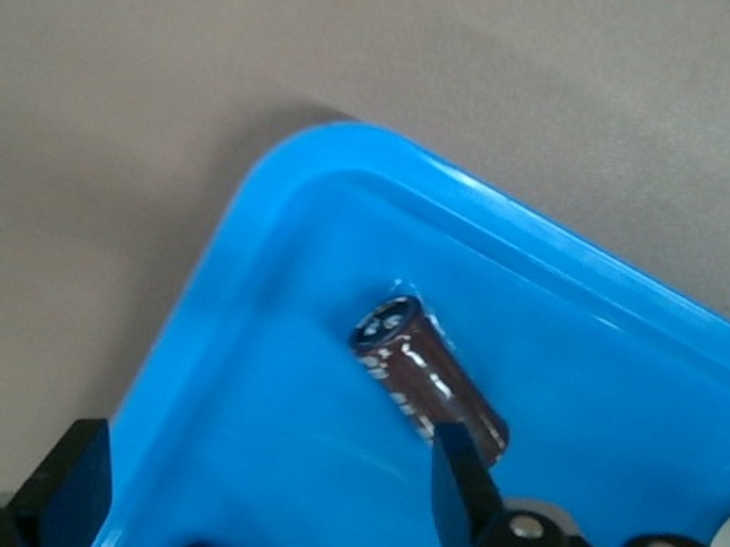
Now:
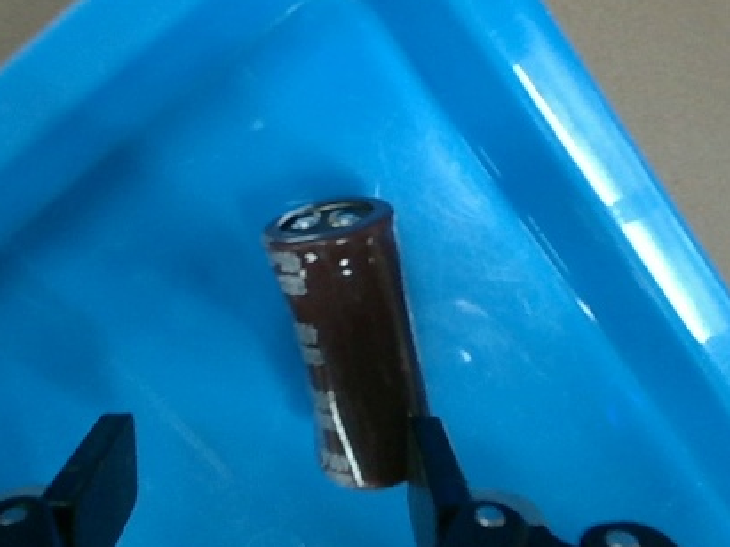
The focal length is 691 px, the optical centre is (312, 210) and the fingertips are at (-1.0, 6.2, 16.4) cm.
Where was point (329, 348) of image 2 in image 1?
[414, 402]
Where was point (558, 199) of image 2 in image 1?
[519, 259]
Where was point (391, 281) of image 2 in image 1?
[437, 345]
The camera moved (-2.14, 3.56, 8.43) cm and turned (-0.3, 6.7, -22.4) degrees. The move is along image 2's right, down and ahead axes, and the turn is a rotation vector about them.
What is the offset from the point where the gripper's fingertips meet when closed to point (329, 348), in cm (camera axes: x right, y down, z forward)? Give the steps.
Match in image 1: (414, 402)
Lens distortion: small
Corrected for the turn = (414, 402) rotated by (0.3, -6.7, 22.4) degrees = (255, 406)
Disparity in x = 255 - 329 = -74 px
Pixels from centre = 255 - 312 = -57 px
Depth = (focal length * move right - pixels from centre * move ahead) / disparity = (691 * (-2.14) - (-57) * 8.43) / (-74) = (-1478.74 - (-480.51)) / (-74) = -998.23 / (-74) = 13.5 cm
Right of the camera = (x - centre x) * depth / focal length = (329 - 312) * 13.5 / 691 = 0.3 cm
Down from the camera = (y - centre y) * depth / focal length = (348 - 210) * 13.5 / 691 = 2.7 cm
Offset = (right, down, depth) - fingertips = (0.3, 2.7, 13.5) - (-1.0, 6.2, 16.4) = (1.3, -3.5, -2.9) cm
If I closed now, would that point be between the fingertips? no
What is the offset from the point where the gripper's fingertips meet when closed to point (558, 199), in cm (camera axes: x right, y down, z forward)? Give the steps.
Match in image 1: (519, 259)
Lens distortion: small
Corrected for the turn = (519, 259) rotated by (0.3, -6.7, 22.4) degrees = (403, 312)
Disparity in x = 403 - 558 = -155 px
Pixels from centre = 403 - 312 = 91 px
Depth = (focal length * move right - pixels from centre * move ahead) / disparity = (691 * (-2.14) - 91 * 8.43) / (-155) = (-1478.74 - 767.13) / (-155) = -2245.87 / (-155) = 14.5 cm
Right of the camera = (x - centre x) * depth / focal length = (558 - 312) * 14.5 / 691 = 5.2 cm
Down from the camera = (y - centre y) * depth / focal length = (199 - 210) * 14.5 / 691 = -0.2 cm
Offset = (right, down, depth) - fingertips = (5.2, -0.2, 14.5) - (-1.0, 6.2, 16.4) = (6.2, -6.4, -1.9) cm
If I closed now, would that point be between the fingertips? no
